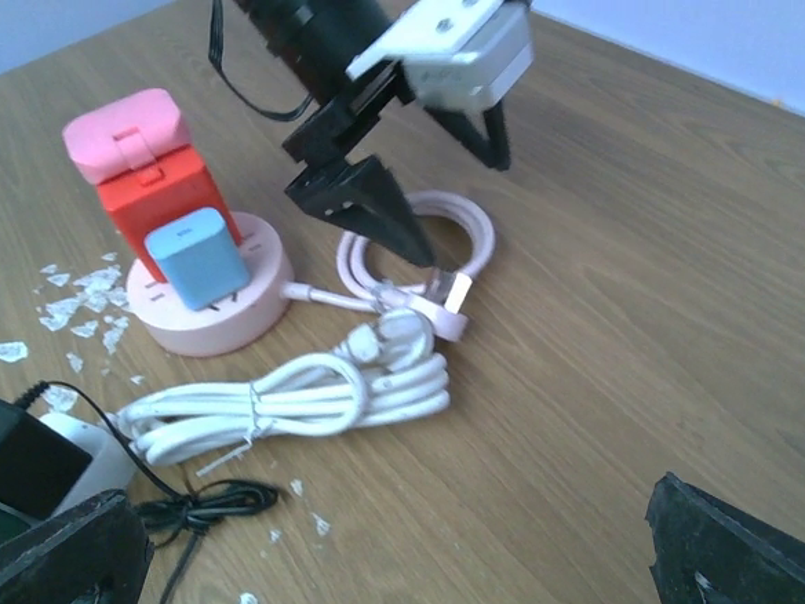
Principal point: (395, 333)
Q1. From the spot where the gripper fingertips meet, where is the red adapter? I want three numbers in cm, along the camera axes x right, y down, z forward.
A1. (-13.4, -11.6, 19.9)

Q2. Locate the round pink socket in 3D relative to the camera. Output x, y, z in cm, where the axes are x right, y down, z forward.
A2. (-9.2, -0.6, 31.7)

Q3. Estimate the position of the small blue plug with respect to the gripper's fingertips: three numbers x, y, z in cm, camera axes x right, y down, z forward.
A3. (-10.7, -7.1, 20.0)

